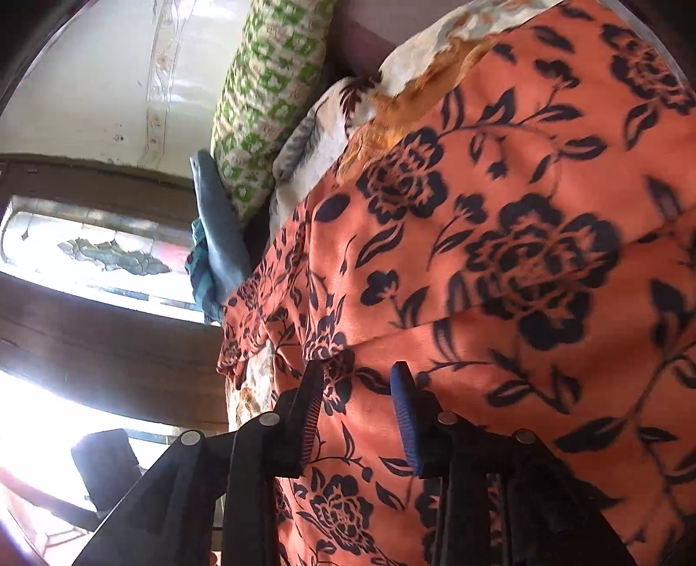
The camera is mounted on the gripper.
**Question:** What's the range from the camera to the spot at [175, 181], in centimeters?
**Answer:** Close to 90.4 cm.

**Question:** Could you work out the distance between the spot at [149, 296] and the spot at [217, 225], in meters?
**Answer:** Roughly 0.630 m.

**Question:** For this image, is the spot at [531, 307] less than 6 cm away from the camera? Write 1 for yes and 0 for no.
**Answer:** 0

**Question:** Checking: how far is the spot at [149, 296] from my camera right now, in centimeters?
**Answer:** I'd estimate 81.2 cm.

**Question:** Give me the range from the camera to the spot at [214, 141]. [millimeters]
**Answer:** Roughly 427 mm from the viewpoint.

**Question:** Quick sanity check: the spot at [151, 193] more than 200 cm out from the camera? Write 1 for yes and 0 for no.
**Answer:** 0

